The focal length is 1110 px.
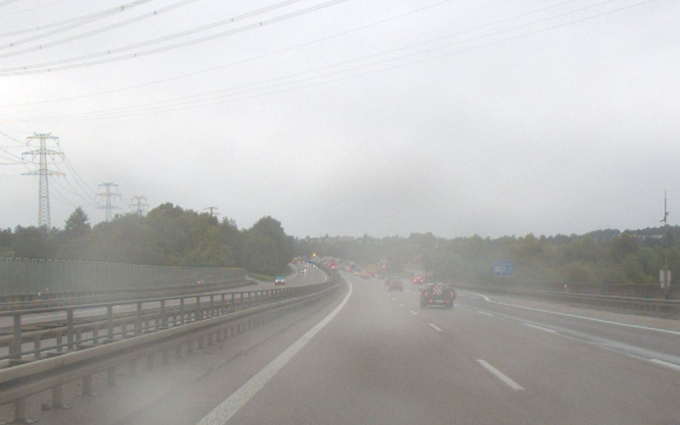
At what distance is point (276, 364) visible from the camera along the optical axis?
2012 cm

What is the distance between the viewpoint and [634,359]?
22071 millimetres

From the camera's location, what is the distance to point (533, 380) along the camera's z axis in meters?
17.1

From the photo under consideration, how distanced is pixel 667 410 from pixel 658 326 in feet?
82.1

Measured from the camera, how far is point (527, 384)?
54.2 feet

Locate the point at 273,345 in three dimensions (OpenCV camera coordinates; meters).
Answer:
(-1.54, 2.94, 25.64)

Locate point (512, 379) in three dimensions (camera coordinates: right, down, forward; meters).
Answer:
(2.74, 2.53, 17.41)

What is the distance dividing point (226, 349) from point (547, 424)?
1204cm

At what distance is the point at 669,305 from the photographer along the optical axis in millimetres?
54244

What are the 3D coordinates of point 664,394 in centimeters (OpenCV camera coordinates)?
(443, 236, 1483)

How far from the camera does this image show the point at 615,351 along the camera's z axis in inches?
966

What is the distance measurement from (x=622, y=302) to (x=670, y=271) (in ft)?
38.2

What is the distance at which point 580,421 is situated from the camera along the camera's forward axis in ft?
39.9

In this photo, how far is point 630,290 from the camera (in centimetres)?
6588

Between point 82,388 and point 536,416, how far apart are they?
6.12m

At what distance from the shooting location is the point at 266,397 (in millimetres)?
14665

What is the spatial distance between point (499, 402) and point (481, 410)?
2.80ft
